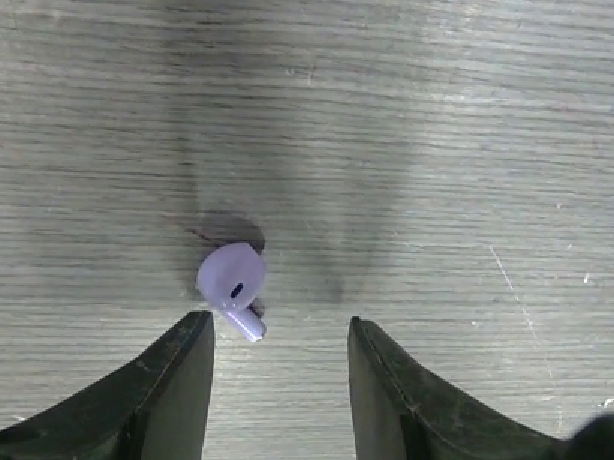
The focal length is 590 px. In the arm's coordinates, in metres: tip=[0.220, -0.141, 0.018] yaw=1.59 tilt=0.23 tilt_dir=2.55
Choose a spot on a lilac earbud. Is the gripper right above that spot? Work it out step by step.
Lilac earbud: at (231, 274)
Spot straight below the gripper: (273, 303)
Error right in the image: about -0.011 m
Error up in the image: about 0.016 m
Image right, in the arm's axes = (cos(yaw), sin(yaw)) = (cos(1.59), sin(1.59)) = (-0.019, 1.000)
Image up, in the arm's axes = (-sin(yaw), cos(yaw)) = (-1.000, -0.019)
Move = error right * image right + error up * image up = -0.011 * (-0.019, 1.000) + 0.016 * (-1.000, -0.019) = (-0.016, -0.011) m
Goal = tip + move = (0.220, -0.141) + (-0.016, -0.011) = (0.204, -0.152) m
Length of the move = sqrt((-0.016)^2 + (-0.011)^2) = 0.019 m
Lined up (within 0.02 m)? 0.019 < 0.02, so yes
